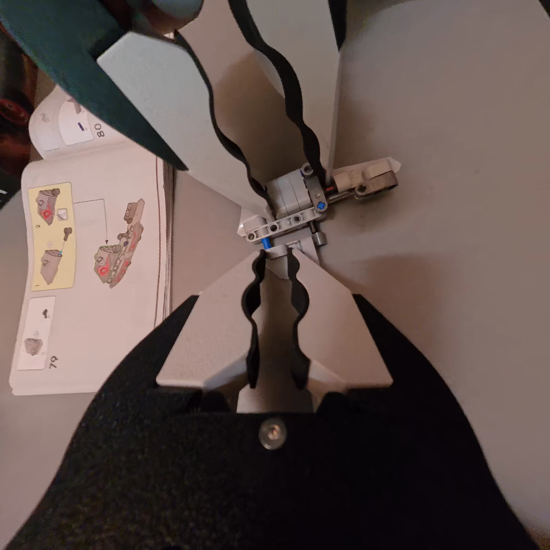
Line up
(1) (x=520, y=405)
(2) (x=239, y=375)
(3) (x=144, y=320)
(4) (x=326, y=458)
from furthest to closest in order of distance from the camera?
(3) (x=144, y=320)
(1) (x=520, y=405)
(2) (x=239, y=375)
(4) (x=326, y=458)

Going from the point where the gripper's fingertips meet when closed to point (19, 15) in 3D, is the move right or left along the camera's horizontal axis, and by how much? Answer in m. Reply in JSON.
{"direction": "left", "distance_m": 0.065}

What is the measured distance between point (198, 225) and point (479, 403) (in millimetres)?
203

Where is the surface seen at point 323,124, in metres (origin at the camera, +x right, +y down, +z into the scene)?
(0.022, -0.069, 0.106)

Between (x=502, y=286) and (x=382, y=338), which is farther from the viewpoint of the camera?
(x=502, y=286)

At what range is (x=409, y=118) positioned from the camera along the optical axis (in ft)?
0.530

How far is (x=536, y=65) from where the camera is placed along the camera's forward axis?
0.153 m

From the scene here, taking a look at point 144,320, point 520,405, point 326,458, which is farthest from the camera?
point 144,320

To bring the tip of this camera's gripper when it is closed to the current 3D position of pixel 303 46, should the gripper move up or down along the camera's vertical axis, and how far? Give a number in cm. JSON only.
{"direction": "up", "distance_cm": 6.8}

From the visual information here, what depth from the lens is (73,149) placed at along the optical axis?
0.666ft

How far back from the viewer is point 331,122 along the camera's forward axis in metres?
0.107

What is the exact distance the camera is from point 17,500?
0.506 ft

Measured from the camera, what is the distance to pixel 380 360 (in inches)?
2.77

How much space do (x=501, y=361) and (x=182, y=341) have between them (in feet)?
0.526

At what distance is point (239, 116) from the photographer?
0.188m

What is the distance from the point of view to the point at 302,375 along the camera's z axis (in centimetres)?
7.2

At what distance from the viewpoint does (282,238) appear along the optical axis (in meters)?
0.157

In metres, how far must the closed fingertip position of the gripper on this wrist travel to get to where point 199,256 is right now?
0.058

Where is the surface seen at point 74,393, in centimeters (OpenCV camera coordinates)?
(-14.1, 8.4, 16.3)

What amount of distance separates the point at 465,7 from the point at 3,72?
1.295 feet

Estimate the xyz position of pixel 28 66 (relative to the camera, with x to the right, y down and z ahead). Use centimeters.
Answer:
(-25.4, -21.5, 23.8)

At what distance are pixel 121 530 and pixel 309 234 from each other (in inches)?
5.66

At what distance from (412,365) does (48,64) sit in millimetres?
137

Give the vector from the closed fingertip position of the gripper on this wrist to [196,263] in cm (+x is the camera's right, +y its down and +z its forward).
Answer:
(-5.8, 0.6, 1.6)

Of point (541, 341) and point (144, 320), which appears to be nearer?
point (541, 341)

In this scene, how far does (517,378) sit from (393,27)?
25.6 centimetres

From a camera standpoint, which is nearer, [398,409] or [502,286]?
[398,409]
